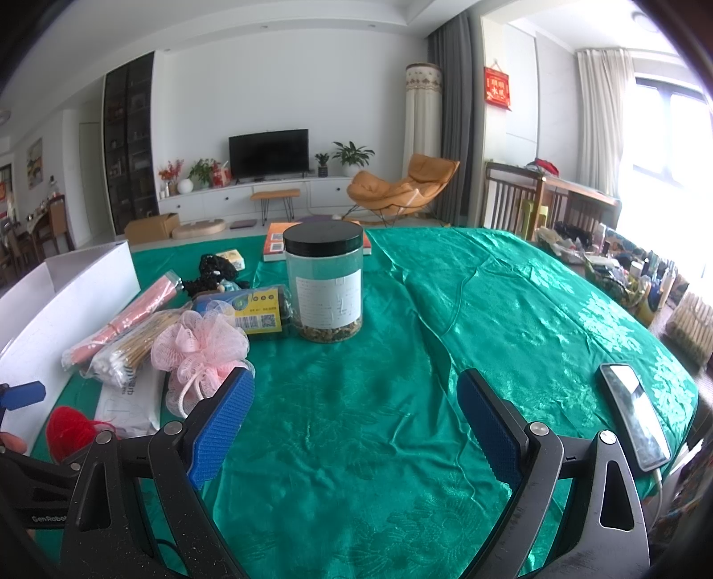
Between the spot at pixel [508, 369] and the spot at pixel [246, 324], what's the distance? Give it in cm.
28 cm

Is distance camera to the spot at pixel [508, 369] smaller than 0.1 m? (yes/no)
no

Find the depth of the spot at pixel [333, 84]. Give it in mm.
2257 mm

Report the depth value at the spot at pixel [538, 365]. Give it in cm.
25 cm

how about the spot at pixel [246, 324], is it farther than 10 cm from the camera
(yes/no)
yes

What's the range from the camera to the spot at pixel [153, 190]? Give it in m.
2.34 m

